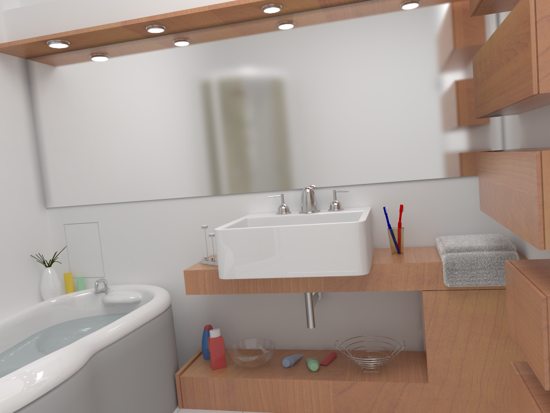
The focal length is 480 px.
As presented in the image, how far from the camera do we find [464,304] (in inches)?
79.3

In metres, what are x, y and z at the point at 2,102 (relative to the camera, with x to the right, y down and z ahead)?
(-1.50, -0.57, 2.62)

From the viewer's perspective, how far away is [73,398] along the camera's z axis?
153 centimetres

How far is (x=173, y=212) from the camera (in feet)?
8.84

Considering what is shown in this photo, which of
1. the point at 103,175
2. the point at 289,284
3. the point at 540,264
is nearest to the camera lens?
the point at 540,264

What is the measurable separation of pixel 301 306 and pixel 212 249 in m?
0.58

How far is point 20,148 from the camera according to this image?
272 cm

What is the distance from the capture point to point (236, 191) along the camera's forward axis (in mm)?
2580

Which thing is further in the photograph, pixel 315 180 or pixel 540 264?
pixel 315 180

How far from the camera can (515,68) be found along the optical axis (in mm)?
1294

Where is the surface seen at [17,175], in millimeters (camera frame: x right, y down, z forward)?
(-1453, -178, 2692)

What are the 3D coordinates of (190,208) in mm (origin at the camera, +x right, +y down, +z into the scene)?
(-470, 11, 2664)

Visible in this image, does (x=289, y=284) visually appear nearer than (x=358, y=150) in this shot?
Yes

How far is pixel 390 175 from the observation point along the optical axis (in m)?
2.37

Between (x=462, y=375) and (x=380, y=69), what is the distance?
1.45 metres

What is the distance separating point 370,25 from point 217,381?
1893mm

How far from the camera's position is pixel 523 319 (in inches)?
54.5

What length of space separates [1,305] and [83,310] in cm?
41

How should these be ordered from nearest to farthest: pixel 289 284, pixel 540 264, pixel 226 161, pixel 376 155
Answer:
1. pixel 540 264
2. pixel 289 284
3. pixel 376 155
4. pixel 226 161

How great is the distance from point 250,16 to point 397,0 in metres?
0.72

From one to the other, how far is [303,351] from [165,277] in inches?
35.0

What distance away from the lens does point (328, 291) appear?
2154mm

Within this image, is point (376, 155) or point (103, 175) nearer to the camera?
point (376, 155)
